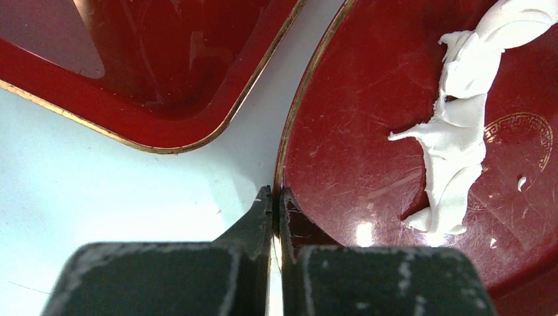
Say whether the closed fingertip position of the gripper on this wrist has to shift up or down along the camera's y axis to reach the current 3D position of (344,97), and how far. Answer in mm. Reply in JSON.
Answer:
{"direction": "up", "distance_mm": 48}

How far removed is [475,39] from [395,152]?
0.063m

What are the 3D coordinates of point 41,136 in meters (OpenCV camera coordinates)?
(-0.105, -0.010, 0.123)

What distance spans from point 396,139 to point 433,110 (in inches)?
0.96

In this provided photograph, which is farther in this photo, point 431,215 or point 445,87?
point 431,215

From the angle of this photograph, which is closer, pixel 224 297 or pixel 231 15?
pixel 224 297

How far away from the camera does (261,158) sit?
0.148 m

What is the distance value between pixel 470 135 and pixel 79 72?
0.185 meters

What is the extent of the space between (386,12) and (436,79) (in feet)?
0.143

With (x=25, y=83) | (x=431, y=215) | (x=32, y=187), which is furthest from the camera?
(x=431, y=215)

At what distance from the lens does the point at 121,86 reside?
120mm

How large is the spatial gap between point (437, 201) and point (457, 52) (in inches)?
3.39

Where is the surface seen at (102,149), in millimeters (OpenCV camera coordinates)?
(-83, -4, 131)

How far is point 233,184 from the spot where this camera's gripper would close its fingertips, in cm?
2.4

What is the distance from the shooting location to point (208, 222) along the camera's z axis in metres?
0.158

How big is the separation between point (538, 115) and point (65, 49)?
241 mm

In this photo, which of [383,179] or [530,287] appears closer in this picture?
[383,179]

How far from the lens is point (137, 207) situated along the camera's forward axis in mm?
147

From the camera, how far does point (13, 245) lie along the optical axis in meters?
0.142

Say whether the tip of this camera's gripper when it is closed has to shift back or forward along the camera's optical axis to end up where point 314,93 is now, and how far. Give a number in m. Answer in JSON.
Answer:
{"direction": "back", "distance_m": 0.020}

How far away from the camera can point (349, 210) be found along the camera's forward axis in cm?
16.4

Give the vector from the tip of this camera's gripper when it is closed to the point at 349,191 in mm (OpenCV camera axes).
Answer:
(40, 0, 10)

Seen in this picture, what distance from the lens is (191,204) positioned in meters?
0.152

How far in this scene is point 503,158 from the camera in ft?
0.562

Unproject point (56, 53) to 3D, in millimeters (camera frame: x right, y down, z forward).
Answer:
(-89, -41, 111)

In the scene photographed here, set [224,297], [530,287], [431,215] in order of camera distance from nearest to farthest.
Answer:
[224,297] → [431,215] → [530,287]

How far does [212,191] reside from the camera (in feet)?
0.494
